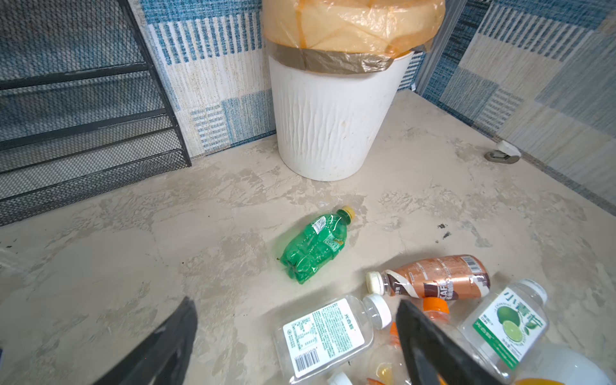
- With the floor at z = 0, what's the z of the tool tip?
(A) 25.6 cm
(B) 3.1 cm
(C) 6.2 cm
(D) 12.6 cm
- (A)
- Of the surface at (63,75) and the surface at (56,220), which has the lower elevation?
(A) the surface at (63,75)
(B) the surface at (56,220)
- (B)
